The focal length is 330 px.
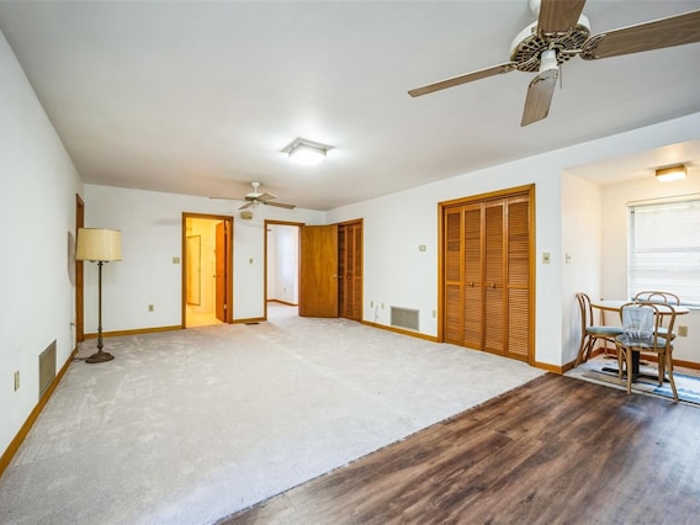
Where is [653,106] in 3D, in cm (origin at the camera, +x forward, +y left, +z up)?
(257, -234, 120)

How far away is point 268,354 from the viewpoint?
417 cm

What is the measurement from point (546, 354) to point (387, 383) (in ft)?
6.12

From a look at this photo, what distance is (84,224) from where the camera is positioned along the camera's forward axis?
489 centimetres

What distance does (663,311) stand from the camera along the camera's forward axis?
10.7 ft

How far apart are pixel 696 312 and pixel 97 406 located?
601 centimetres

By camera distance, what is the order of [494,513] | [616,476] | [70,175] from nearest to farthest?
[494,513] < [616,476] < [70,175]

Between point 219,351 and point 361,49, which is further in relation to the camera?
point 219,351

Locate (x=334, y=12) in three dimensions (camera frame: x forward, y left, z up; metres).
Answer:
(1.60, 0.08, 1.21)

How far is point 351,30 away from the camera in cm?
172

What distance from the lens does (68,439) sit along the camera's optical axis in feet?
7.00

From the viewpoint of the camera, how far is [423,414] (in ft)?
8.28

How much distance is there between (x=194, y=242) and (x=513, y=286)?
724cm

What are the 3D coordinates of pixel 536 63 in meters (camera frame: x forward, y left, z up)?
(1.71, -0.96, 1.03)

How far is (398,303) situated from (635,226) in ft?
10.8

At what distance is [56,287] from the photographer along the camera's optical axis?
303cm

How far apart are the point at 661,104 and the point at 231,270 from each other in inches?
239

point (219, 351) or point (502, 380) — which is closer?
point (502, 380)

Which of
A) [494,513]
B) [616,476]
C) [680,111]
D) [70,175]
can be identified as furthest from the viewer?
[70,175]

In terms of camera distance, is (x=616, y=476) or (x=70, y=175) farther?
(x=70, y=175)

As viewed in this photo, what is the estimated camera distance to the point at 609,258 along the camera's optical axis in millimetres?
4320

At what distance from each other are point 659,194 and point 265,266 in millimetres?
6036

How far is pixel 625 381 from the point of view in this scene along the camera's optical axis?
10.5 feet
